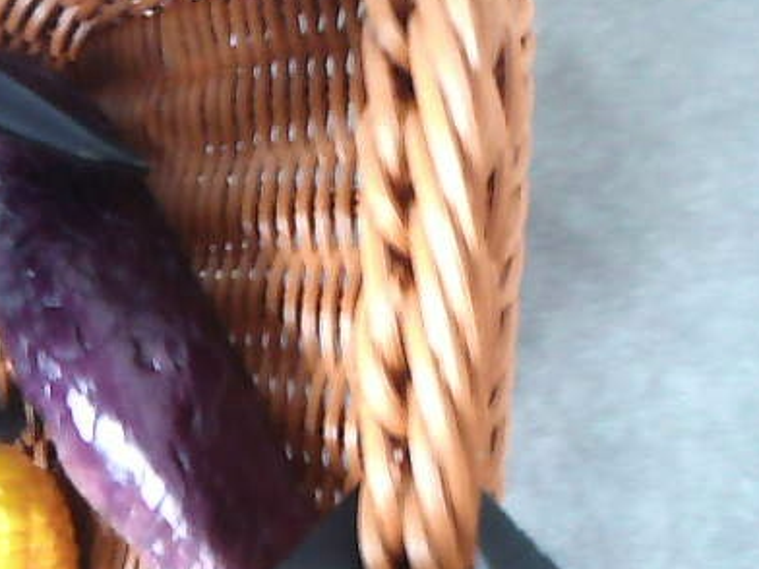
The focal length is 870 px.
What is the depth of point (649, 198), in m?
0.22
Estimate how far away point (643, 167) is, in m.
0.22
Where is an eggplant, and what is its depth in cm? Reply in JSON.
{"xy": [124, 366], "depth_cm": 18.5}
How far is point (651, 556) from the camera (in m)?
0.21
